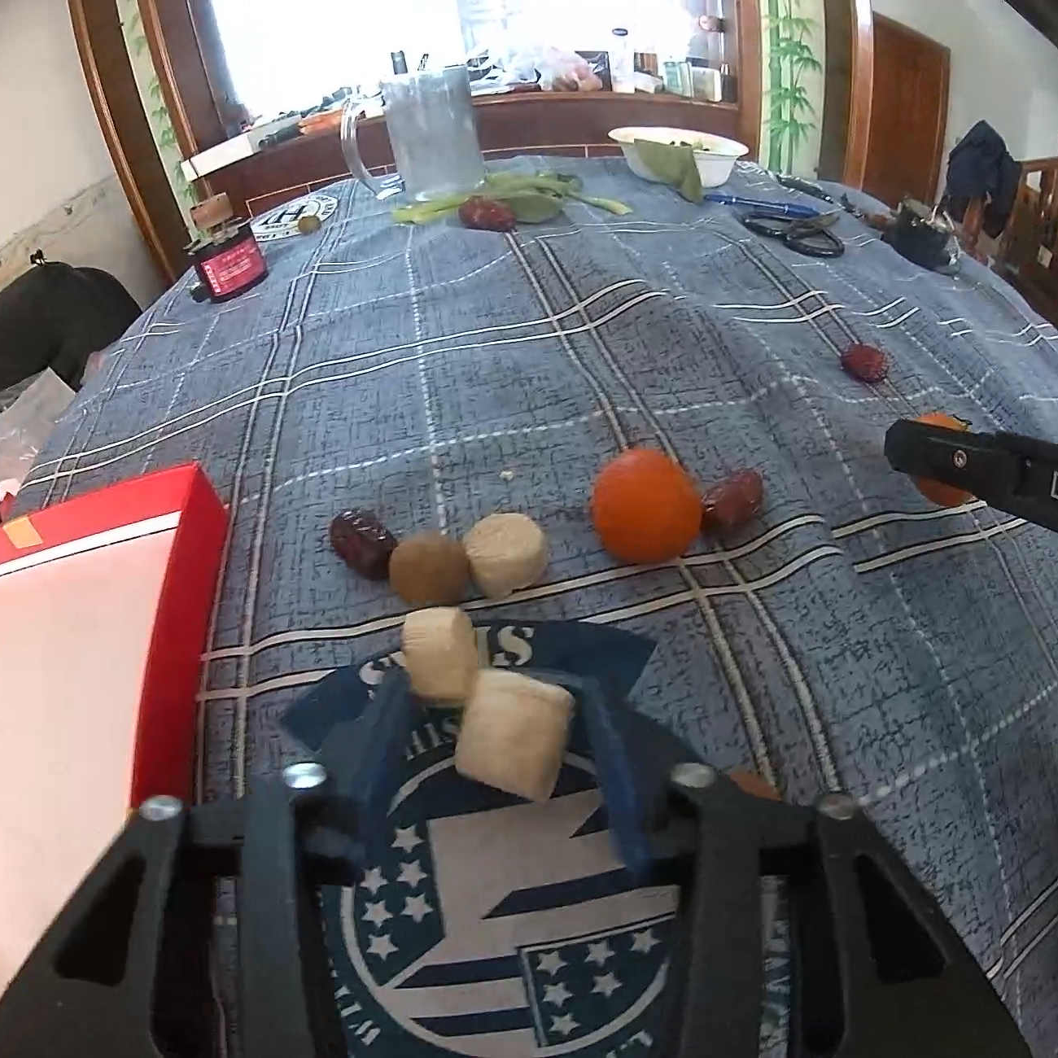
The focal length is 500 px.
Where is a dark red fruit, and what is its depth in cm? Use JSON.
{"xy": [361, 541], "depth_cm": 14.7}
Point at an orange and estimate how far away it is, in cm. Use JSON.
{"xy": [646, 509], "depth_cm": 12.9}
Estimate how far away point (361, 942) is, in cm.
9.1
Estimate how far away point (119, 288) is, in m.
0.86
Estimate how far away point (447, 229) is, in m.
0.32
